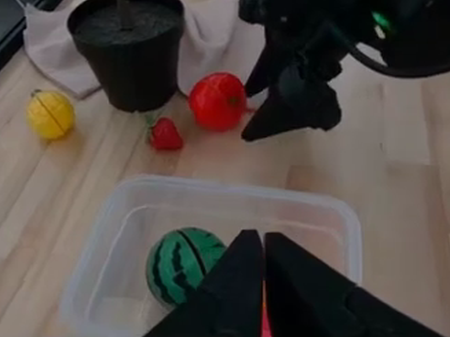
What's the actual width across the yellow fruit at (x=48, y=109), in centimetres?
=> 4.6 cm
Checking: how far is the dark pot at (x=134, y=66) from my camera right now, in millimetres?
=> 446 mm
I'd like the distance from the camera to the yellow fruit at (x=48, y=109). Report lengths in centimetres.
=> 45.9 cm
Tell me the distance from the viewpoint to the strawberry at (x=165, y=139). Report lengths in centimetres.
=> 45.1 cm
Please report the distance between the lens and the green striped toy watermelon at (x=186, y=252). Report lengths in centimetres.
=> 31.1 cm
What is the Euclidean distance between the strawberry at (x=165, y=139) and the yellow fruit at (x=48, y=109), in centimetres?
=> 12.6 cm
